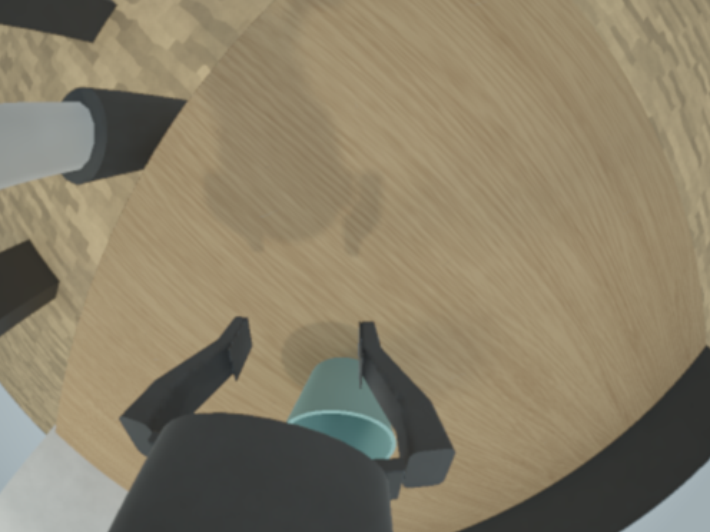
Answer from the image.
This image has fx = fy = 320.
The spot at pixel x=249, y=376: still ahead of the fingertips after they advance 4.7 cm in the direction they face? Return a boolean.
True
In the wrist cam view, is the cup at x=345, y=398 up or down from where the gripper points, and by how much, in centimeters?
Down by 6.9 cm.
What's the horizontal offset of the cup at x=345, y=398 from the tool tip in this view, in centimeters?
Right by 2.3 cm.
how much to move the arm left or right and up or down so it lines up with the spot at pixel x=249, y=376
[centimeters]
Left by 7.4 cm, down by 11.2 cm.
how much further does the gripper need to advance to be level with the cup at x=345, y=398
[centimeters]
1.8 cm.
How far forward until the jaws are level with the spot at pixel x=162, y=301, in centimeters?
8.4 cm.
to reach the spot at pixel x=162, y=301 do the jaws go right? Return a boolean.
False
